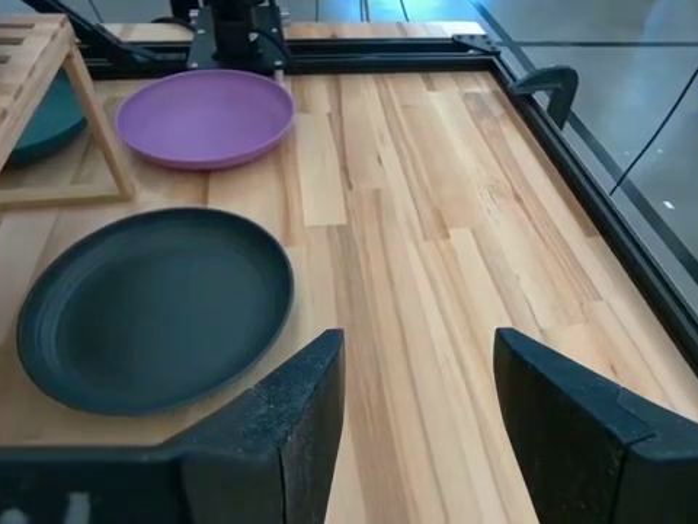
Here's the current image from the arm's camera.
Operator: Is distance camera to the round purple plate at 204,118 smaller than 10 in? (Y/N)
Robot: N.
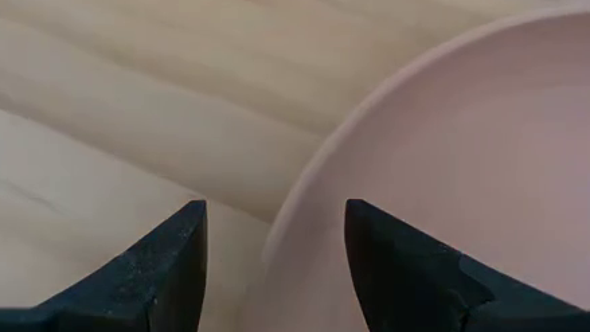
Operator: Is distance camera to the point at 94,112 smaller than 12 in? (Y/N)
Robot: Y.
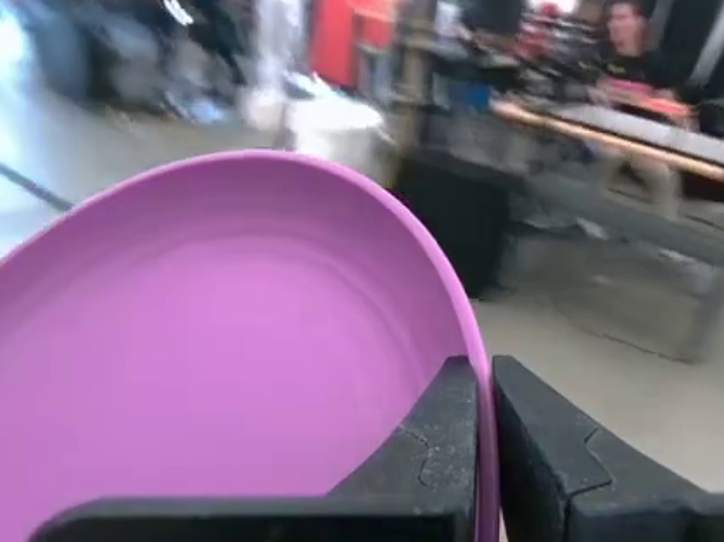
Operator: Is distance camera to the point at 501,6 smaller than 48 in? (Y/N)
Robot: N.
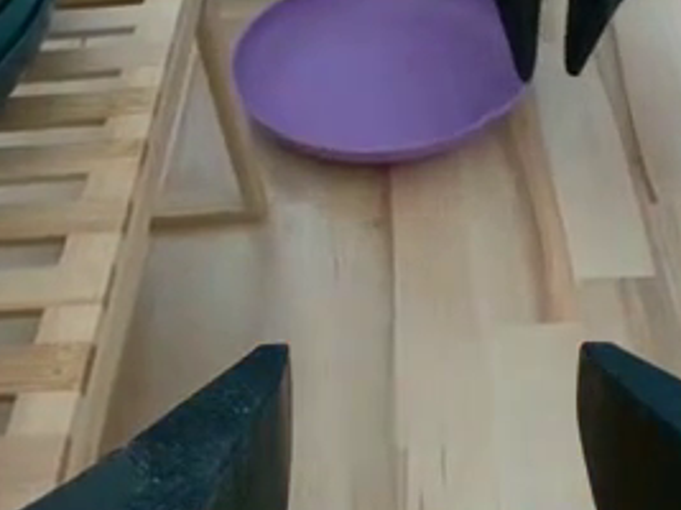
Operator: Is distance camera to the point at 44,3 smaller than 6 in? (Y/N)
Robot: N.
